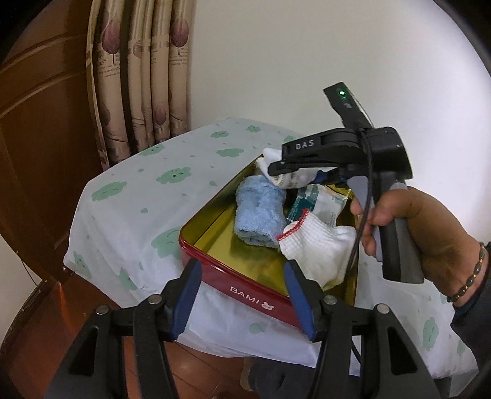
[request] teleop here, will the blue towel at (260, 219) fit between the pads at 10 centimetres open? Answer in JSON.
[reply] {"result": true}
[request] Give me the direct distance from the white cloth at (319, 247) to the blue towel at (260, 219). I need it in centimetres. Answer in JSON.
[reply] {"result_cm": 7.3}
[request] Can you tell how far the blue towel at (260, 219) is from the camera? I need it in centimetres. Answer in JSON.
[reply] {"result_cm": 21.2}
